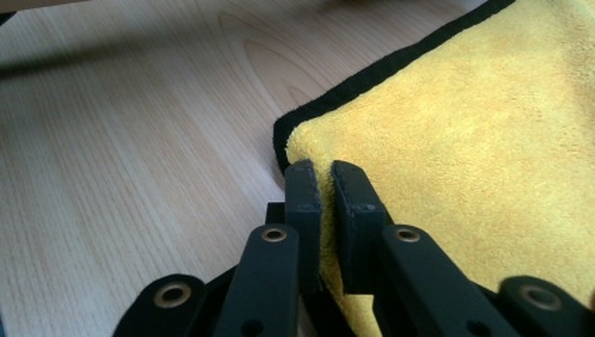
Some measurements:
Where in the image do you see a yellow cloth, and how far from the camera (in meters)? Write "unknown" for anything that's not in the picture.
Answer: (479,118), 0.146 meters
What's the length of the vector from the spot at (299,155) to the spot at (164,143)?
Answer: Approx. 0.075 meters
